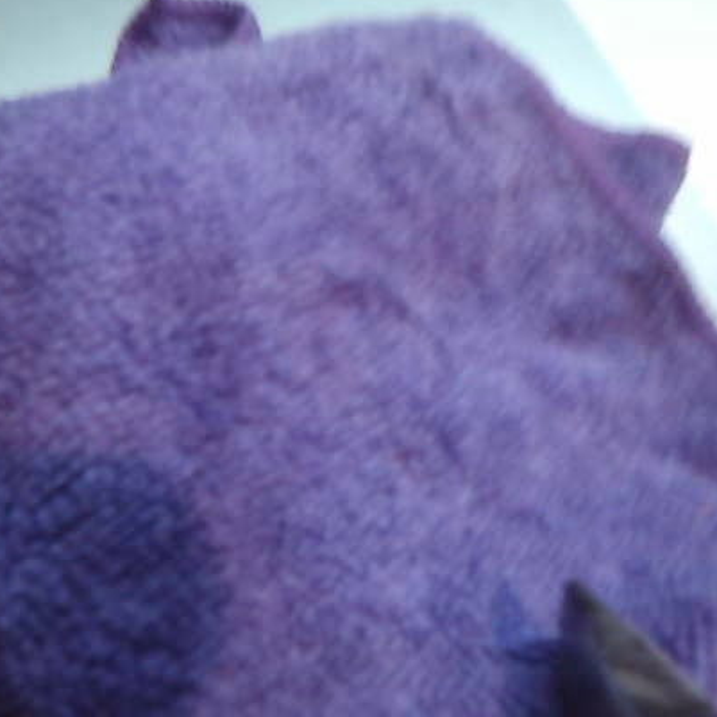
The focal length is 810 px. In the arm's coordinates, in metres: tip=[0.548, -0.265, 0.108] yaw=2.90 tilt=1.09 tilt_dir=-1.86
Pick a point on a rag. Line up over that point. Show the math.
Rag: pixel (254, 342)
Where the gripper would land: (227, 615)
Error right in the image: about 0.001 m
Error up in the image: about 0.035 m
Image right, in the arm's axes = (cos(yaw), sin(yaw)) = (cos(2.90), sin(2.90)) = (-0.971, 0.239)
Image up, in the arm's axes = (-sin(yaw), cos(yaw)) = (-0.239, -0.971)
Move = error right * image right + error up * image up = 0.001 * (-0.971, 0.239) + 0.035 * (-0.239, -0.971) = (-0.009, -0.034) m
Target = tip + move = (0.548, -0.265) + (-0.009, -0.034) = (0.539, -0.299) m
Distance to move = sqrt((-0.009)^2 + (-0.034)^2) = 0.035 m
Lined up before moving (within 0.02 m)? 0.035 >= 0.02, so no
